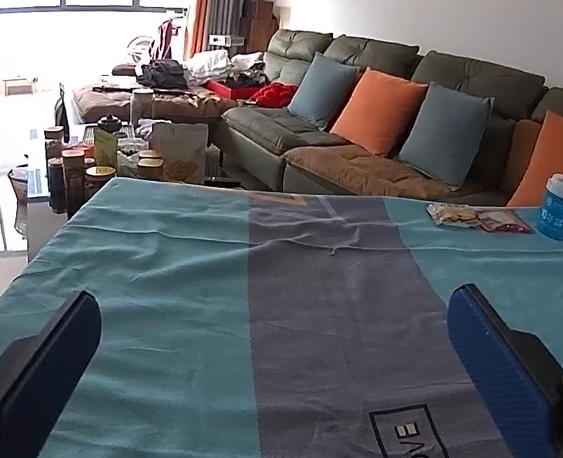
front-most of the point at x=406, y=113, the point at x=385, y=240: the point at x=385, y=240
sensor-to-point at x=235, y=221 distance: 0.46 metres
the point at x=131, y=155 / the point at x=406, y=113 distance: 1.26 metres
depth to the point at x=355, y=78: 2.22 metres
